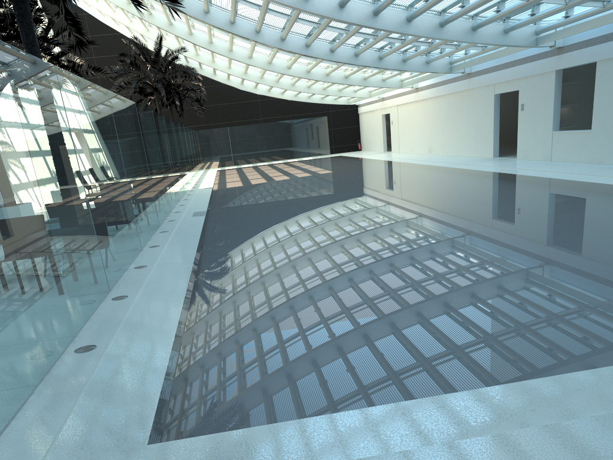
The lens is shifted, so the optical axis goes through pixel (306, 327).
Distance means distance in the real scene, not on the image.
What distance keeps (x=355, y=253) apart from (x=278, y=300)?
2.15 meters

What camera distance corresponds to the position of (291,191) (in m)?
16.8

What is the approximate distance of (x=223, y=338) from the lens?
4810 mm

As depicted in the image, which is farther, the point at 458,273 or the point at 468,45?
the point at 468,45

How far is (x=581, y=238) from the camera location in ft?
22.8

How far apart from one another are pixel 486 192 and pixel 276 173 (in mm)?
15397

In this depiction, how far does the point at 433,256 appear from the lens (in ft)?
22.6

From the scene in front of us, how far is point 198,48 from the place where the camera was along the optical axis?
93.6 ft

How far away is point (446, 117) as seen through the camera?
2384 centimetres

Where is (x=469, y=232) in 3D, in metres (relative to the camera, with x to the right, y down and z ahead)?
(2.51, -1.47, 8.05)

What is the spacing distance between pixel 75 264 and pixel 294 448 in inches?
147

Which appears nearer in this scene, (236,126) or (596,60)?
(596,60)

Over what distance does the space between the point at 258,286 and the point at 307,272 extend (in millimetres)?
739

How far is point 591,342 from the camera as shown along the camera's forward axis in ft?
12.8

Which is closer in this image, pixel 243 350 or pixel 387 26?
pixel 243 350

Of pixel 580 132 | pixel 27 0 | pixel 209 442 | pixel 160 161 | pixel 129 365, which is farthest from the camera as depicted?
pixel 580 132

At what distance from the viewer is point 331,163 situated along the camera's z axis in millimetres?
28647

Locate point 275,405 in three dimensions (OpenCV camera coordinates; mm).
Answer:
(-211, 527, 3503)

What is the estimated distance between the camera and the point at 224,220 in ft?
40.1

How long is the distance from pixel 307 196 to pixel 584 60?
27.7 ft

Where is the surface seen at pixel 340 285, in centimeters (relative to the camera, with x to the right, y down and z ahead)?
(39, -48, 605)

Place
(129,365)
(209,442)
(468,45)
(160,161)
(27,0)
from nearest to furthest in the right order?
(209,442) → (129,365) → (27,0) → (160,161) → (468,45)

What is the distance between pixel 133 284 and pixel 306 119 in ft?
109
